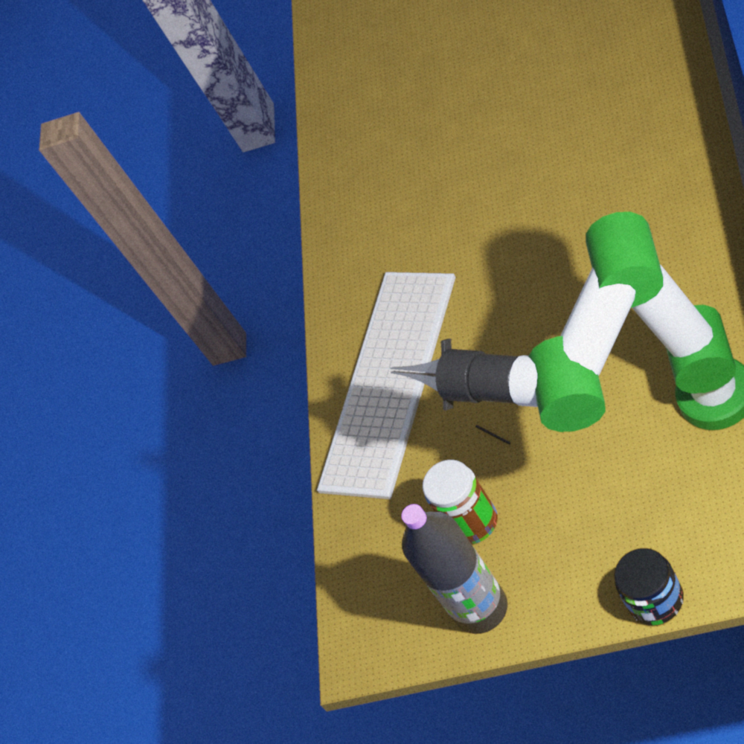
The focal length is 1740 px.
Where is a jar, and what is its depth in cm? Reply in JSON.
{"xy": [648, 586], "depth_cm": 246.2}
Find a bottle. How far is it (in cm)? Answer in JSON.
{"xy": [453, 570], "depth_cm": 246.7}
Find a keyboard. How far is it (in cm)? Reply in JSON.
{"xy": [382, 393], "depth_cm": 291.6}
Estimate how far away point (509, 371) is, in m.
2.393
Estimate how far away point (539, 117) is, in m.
3.136
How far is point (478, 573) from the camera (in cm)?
252.2
